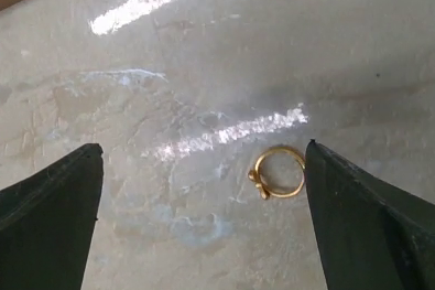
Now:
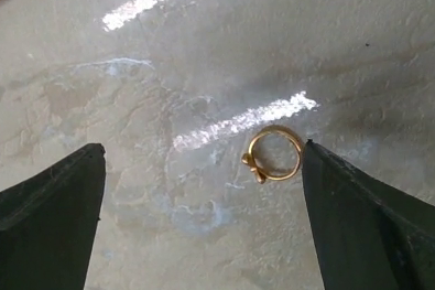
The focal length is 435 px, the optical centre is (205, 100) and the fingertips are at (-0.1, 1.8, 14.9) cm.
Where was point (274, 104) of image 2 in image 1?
[284, 124]
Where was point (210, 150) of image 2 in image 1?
[216, 164]
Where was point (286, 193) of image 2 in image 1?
[288, 210]
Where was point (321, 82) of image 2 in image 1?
[330, 107]
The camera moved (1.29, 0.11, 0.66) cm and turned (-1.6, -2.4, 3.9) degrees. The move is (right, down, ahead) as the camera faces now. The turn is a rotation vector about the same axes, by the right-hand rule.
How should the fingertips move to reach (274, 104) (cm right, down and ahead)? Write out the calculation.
Same point in image 1: (284, 124)
Lens distortion: small
Corrected for the turn = (284, 124) rotated by (1.6, 2.4, -3.9) degrees = (304, 106)
Parallax in x = 304 − 274 = 30 px
Pixels from centre = 304 − 205 = 99 px
Depth = (focal length × move right − pixels from centre × move ahead) ÷ parallax = (435 × 1.29 − 99 × 0.66) ÷ 30 = (561.15 − 65.34) ÷ 30 = 495.81 ÷ 30 = 16.5 cm
Right of the camera = (x − centre x) × depth ÷ focal length = (274 − 205) × 16.5 ÷ 435 = 2.6 cm
Down from the camera = (y − centre y) × depth ÷ focal length = (104 − 100) × 16.5 ÷ 435 = 0.2 cm
From the fingertips = (right, down, depth) − fingertips = (2.6, 0.2, 16.5) − (-0.1, 1.8, 14.9) = (2.7, -1.6, 1.6) cm
Between the fingers? no
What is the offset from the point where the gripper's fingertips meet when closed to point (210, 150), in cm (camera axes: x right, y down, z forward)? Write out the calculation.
Same point in image 1: (216, 164)
Lens distortion: small
Corrected for the turn = (216, 164) rotated by (1.6, 2.4, -3.9) degrees = (238, 150)
Parallax in x = 238 − 210 = 28 px
Pixels from centre = 238 − 205 = 33 px
Depth = (focal length × move right − pixels from centre × move ahead) ÷ parallax = (435 × 1.29 − 33 × 0.66) ÷ 28 = (561.15 − 21.78) ÷ 28 = 539.37 ÷ 28 = 19.3 cm
Right of the camera = (x − centre x) × depth ÷ focal length = (210 − 205) × 19.3 ÷ 435 = 0.2 cm
Down from the camera = (y − centre y) × depth ÷ focal length = (150 − 100) × 19.3 ÷ 435 = 2.2 cm
From the fingertips = (right, down, depth) − fingertips = (0.2, 2.2, 19.3) − (-0.1, 1.8, 14.9) = (0.3, 0.4, 4.4) cm
Between the fingers? no
